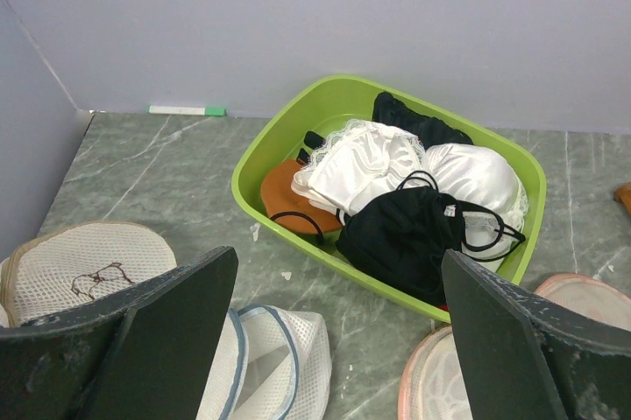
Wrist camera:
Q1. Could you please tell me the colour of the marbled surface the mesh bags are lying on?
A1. Grey with pale veins

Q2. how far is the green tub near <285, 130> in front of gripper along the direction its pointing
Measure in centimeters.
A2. 33.7

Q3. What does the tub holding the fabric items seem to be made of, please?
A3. It seems to be made of plastic.

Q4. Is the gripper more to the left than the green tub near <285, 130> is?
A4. No.

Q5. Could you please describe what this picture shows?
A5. A gripper is held over a grey marbled surface with a green tub of black, white and brown fabric items, and several pale mesh bags lie around it.

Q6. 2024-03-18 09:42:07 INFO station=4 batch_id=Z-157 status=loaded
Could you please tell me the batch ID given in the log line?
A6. Z-157

